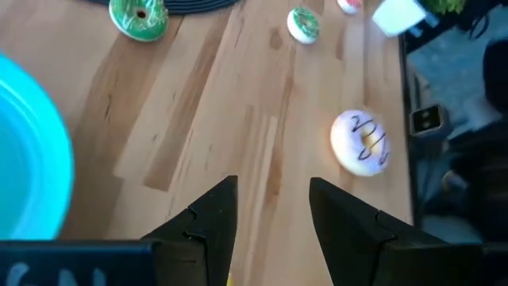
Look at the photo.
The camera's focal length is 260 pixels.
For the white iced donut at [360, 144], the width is 8.3 centimeters.
